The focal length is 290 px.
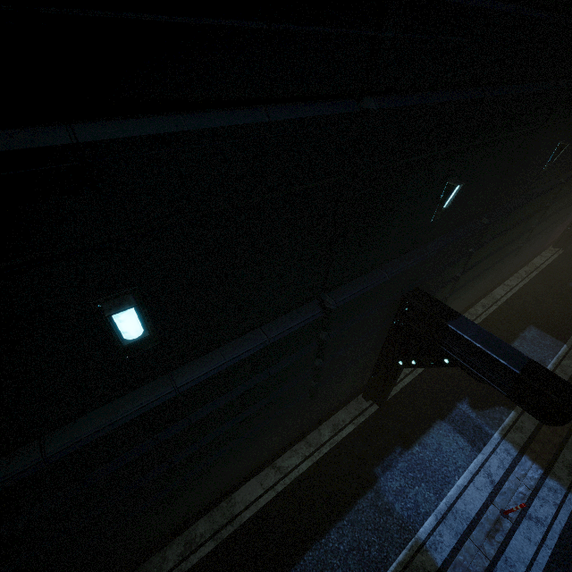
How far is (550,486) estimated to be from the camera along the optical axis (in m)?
8.35

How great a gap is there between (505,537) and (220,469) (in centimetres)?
767

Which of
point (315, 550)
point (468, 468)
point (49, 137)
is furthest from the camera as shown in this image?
point (468, 468)

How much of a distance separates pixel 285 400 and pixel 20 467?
4360 mm

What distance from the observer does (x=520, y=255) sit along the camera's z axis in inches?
585

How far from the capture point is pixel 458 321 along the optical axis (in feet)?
21.0

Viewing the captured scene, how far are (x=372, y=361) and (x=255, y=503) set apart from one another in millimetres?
5302

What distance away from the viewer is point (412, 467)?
8578 mm

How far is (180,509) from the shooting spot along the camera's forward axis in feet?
22.2

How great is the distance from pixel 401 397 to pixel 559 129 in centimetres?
927

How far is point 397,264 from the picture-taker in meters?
6.27

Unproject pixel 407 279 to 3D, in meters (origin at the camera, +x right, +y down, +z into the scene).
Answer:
(2.82, -0.16, 6.65)

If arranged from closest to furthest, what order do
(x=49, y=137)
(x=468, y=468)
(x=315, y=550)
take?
(x=49, y=137) < (x=315, y=550) < (x=468, y=468)

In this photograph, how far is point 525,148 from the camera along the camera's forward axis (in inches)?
280

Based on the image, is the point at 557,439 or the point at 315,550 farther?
the point at 557,439

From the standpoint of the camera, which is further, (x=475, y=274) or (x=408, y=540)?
(x=475, y=274)

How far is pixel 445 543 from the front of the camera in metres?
7.30

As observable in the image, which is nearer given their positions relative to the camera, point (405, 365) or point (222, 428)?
point (222, 428)

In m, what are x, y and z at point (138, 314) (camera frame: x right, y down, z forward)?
(-1.55, 0.30, 3.01)

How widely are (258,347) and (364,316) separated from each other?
2.90m

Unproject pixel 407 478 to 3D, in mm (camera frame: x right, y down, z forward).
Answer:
(3540, 5630, 8359)

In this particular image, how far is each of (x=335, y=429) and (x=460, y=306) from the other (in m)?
8.19

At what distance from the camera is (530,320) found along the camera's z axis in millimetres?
13445
